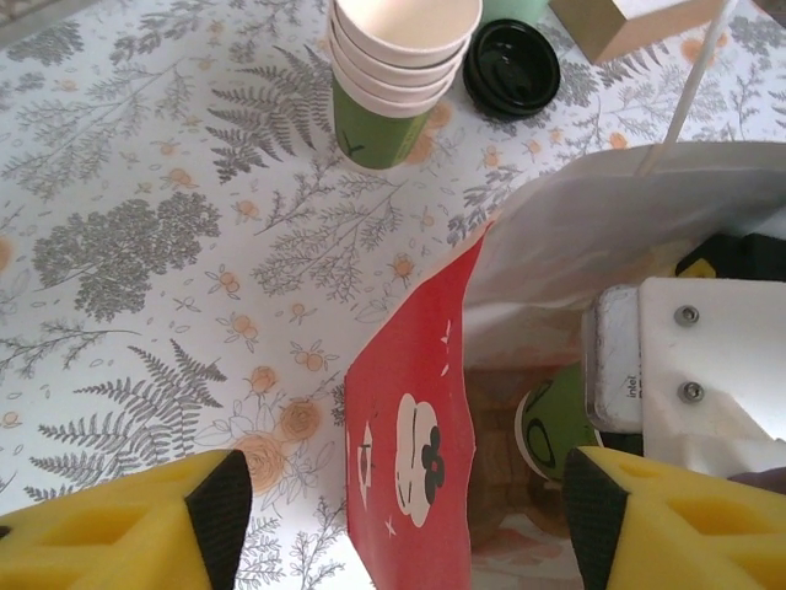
[request] fingers -> the black lid: lateral, vertical, depth (centimetres)? Return JSON. Use signs: + is left and up and forward.
[reply] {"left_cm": -10.4, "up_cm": 7.0, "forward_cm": 42.9}
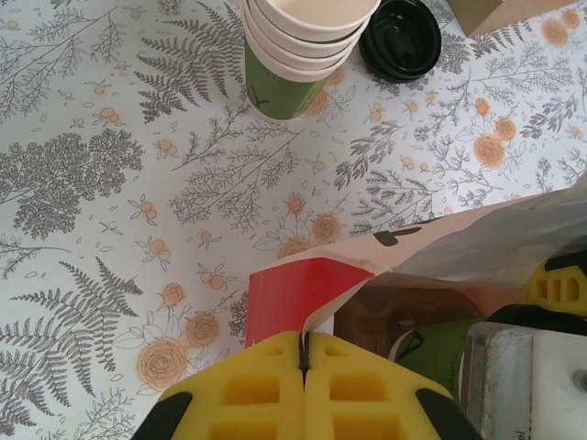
[request] fingers -> the black lid at pixel (400, 43): lateral, vertical, depth (centimetres)? Return JSON. Count left and up and forward as positive.
[reply] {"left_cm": -11.1, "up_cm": 7.7, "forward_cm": 36.8}
